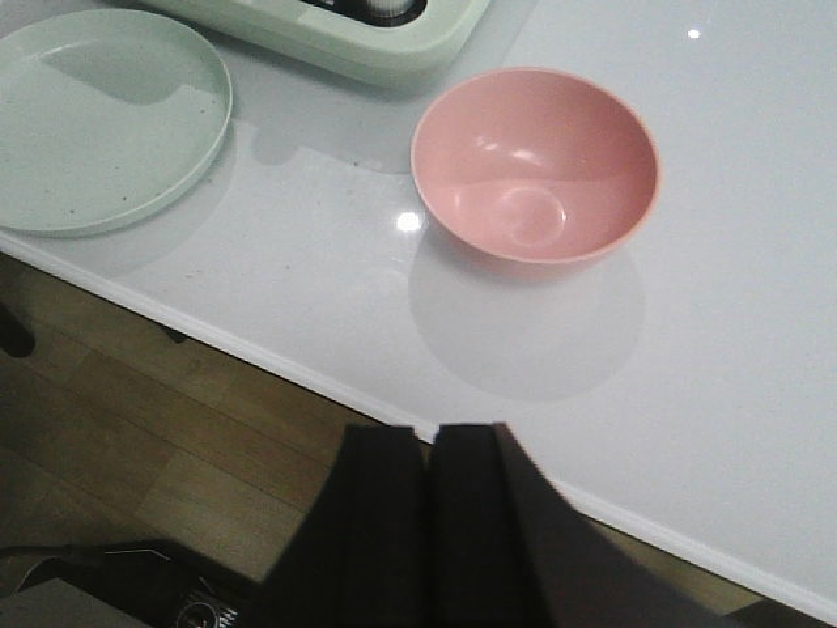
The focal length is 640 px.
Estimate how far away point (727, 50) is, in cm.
47.6
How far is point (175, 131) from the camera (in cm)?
42.1
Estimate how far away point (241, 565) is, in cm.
102.7
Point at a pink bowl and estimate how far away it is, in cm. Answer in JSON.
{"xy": [536, 166], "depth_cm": 40.7}
